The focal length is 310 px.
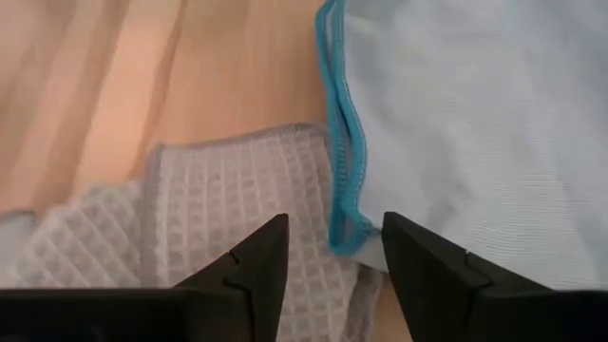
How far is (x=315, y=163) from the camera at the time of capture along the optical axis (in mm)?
145

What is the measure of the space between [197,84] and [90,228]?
112mm

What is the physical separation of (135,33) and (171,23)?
0.089 ft

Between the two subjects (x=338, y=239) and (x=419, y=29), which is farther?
(x=419, y=29)

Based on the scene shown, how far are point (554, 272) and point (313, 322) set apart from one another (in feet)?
0.34

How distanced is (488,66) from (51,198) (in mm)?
257

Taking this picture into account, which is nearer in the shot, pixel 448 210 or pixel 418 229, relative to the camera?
pixel 418 229

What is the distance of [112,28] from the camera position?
221 millimetres

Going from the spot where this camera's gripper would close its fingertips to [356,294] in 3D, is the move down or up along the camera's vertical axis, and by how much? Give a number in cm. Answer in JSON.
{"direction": "down", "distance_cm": 3.2}

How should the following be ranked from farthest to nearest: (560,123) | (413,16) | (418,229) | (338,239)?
(413,16) > (560,123) > (338,239) > (418,229)

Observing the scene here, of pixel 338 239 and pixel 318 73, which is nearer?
pixel 338 239

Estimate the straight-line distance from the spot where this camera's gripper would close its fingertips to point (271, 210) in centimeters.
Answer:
3.2

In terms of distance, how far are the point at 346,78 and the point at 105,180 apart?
149mm

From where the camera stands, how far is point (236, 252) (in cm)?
7.4

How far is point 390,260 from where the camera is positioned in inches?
3.79

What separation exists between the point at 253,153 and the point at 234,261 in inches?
3.35

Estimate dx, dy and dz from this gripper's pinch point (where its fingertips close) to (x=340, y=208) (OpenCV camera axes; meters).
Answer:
(0.004, -0.004, 0.021)

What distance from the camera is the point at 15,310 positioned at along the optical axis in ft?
0.12

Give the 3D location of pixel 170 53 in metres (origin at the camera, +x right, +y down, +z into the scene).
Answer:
(-0.090, -0.080, 0.205)

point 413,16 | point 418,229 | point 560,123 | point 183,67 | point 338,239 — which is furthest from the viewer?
point 183,67

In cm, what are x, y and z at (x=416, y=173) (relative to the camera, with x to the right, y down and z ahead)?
(5.4, 0.0, 14.8)

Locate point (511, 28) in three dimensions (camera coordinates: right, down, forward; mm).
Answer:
(114, -80, 168)

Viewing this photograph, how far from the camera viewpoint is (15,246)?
0.13 meters

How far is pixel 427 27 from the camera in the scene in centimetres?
16.8

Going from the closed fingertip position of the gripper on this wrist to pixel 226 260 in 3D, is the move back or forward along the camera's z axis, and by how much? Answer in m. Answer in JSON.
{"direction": "back", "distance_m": 0.040}

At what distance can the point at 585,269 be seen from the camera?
127mm

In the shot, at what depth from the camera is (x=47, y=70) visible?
21.6 centimetres
